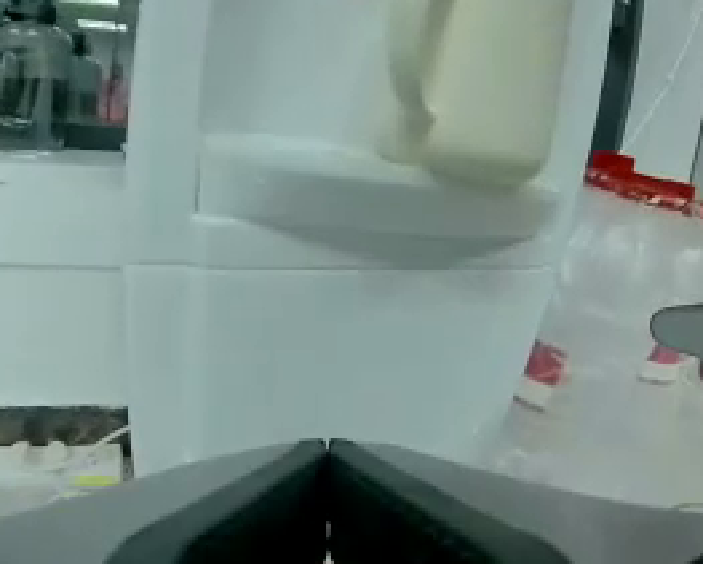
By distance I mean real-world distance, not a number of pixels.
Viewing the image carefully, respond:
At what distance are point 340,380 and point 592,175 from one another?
50.6 cm

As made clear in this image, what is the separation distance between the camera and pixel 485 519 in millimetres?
72

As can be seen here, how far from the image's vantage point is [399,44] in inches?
4.88

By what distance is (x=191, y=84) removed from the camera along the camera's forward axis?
0.448 ft

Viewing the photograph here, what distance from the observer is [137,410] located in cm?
18.1

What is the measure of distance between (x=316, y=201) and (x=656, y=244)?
0.533 m

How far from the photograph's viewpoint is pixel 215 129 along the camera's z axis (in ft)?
0.514

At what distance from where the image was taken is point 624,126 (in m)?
1.108

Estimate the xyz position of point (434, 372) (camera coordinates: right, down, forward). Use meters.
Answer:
(0.055, 0.060, 0.264)

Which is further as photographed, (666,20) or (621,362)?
(666,20)

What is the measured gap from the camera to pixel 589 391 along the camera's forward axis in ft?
1.718

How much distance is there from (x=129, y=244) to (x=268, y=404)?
111 millimetres

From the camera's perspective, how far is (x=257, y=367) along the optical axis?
0.199 meters

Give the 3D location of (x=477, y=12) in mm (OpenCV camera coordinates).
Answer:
(49, -100, 130)

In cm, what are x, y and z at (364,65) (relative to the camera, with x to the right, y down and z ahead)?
(0.8, -11.3, 19.2)

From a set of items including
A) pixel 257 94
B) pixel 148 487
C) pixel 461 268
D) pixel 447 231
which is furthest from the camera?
pixel 461 268

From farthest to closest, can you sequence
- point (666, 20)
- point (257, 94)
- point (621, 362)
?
point (666, 20), point (621, 362), point (257, 94)

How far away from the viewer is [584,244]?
1.620 feet

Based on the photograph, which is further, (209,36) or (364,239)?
(364,239)

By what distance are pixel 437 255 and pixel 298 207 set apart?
9.3 cm

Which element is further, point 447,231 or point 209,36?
point 447,231

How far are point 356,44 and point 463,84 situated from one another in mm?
78

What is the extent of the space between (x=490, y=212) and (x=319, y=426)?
0.154m
